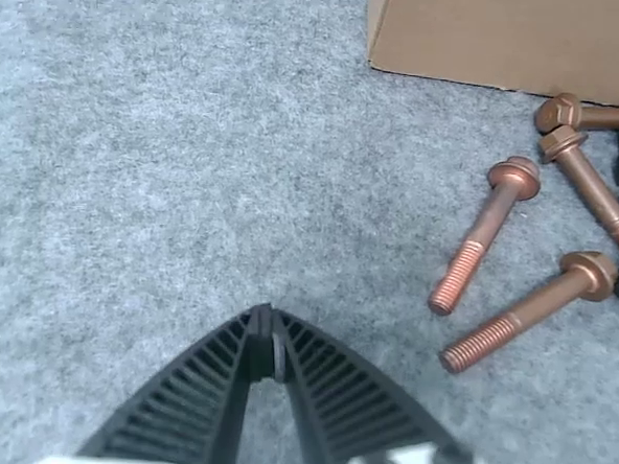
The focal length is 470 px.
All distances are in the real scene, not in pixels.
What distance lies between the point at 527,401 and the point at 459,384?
0.97 inches

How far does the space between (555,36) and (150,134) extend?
0.582 feet

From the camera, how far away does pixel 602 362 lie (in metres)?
0.177

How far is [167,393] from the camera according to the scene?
0.092m

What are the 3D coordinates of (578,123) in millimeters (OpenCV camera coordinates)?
(119, -48, 211)

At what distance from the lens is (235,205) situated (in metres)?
0.187

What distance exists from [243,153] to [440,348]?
0.110m

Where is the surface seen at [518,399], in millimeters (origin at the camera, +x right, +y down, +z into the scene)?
(73, 59, 167)

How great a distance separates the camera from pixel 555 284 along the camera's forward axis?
17.8 cm

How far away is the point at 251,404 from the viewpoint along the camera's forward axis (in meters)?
0.154

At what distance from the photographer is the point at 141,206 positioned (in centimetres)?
18.1

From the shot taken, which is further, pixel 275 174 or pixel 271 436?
pixel 275 174

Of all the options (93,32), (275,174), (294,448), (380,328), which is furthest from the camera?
(93,32)

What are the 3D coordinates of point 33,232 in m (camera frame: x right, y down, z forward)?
(-0.100, 0.000, 0.171)

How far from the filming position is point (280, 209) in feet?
0.619

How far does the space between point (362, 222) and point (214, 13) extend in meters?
0.132

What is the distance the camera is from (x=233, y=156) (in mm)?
198

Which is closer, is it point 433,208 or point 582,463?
point 582,463

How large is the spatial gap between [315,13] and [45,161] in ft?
0.488

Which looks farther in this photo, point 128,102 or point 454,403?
point 128,102

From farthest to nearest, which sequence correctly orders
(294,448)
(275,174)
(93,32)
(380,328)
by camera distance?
(93,32) > (275,174) > (380,328) > (294,448)

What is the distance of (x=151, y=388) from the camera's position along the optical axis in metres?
0.093

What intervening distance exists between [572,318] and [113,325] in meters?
0.170
